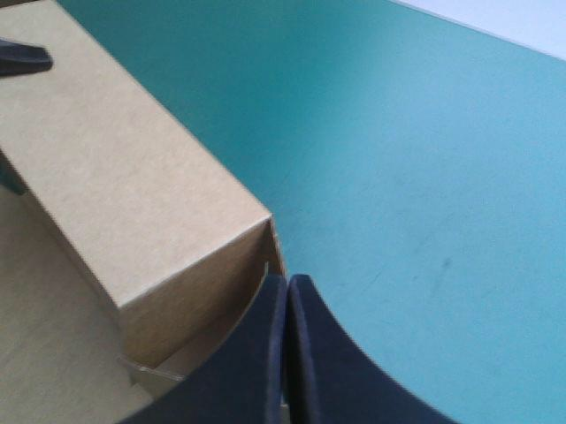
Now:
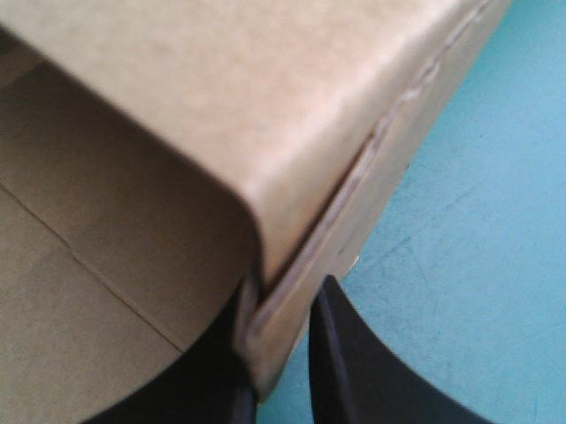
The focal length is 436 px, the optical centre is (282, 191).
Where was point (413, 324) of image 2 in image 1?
[299, 212]
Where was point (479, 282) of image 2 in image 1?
[324, 186]
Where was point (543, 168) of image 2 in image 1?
[344, 127]
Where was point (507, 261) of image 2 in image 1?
[335, 174]
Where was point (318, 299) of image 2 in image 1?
on the gripper
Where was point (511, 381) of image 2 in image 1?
[347, 221]
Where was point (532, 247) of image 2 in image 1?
[346, 164]
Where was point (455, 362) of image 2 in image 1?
[320, 221]
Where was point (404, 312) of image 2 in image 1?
[293, 208]
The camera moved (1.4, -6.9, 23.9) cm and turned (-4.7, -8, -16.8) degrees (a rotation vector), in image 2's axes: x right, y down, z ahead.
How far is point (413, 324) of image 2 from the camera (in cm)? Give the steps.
In image 1: (299, 212)
Lens distortion: small
Without the rotation = (299, 212) rotated by (4.7, 8, 16.8) degrees = (358, 190)
Disparity in y = 190 - 324 = -134 px
Pixels from centre = 190 - 191 = -1 px
Depth = (focal length * move down - pixels from centre * move ahead) / disparity = (436 * (-6.9) - (-1) * 23.9) / (-134) = (-3008.4 - (-23.9)) / (-134) = -2984.5 / (-134) = 22.3 cm
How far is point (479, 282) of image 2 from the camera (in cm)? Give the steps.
In image 1: (324, 186)
Lens distortion: small
Without the rotation = (324, 186) rotated by (4.7, 8, 16.8) degrees = (391, 172)
Disparity in y = 172 - 282 = -110 px
Pixels from centre = 172 - 191 = -19 px
Depth = (focal length * move down - pixels from centre * move ahead) / disparity = (436 * (-6.9) - (-19) * 23.9) / (-110) = (-3008.4 - (-454.1)) / (-110) = -2554.3 / (-110) = 23.2 cm
